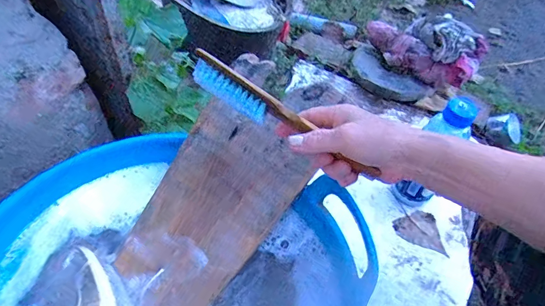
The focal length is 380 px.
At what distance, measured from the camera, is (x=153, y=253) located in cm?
42.9

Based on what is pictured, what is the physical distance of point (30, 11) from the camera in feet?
1.267

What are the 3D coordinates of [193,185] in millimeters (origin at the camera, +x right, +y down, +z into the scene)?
(-92, 38, 444)

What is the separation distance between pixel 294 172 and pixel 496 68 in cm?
93.2

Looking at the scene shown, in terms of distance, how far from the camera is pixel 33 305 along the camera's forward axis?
40.1 centimetres

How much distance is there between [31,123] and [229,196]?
0.235m

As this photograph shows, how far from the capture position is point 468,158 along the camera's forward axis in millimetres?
311

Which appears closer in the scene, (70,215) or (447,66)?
(70,215)

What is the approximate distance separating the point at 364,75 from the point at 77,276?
2.243ft

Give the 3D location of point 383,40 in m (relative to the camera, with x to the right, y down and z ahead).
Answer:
(0.257, -0.260, 0.873)

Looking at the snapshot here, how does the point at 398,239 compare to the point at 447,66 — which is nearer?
the point at 398,239

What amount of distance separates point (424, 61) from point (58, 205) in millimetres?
744

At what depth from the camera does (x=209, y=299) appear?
40.8cm

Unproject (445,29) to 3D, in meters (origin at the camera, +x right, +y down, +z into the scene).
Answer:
(0.362, -0.259, 0.790)

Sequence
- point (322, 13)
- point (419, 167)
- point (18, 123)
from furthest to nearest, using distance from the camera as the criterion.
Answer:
point (322, 13)
point (18, 123)
point (419, 167)

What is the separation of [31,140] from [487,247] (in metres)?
0.496

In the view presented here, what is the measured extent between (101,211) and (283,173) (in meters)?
0.231

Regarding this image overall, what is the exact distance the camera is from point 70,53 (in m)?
0.433

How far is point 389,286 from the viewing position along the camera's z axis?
572 mm

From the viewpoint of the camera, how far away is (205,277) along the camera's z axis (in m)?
0.416

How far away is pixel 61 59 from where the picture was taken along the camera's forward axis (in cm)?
42.7

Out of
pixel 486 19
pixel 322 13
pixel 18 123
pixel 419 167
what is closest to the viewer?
pixel 419 167

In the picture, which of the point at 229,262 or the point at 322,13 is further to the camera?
the point at 322,13
